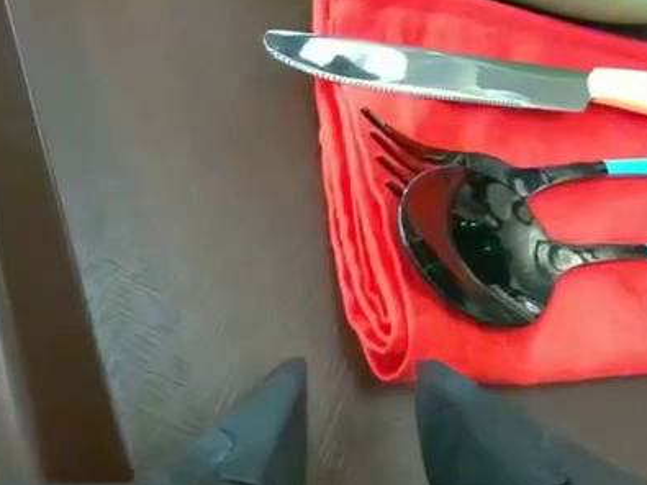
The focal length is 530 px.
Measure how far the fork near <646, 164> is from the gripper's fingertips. I'd put it at 13 centimeters.
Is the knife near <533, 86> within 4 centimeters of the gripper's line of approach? nope
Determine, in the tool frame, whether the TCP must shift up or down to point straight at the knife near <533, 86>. It's up.
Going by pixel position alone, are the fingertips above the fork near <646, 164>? Nope.
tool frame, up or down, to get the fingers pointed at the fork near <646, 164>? Go up.
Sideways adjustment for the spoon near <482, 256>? Close to 3 centimeters right.
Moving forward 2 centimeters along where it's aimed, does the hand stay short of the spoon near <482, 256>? yep
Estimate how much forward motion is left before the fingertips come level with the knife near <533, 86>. Approximately 8 centimeters.
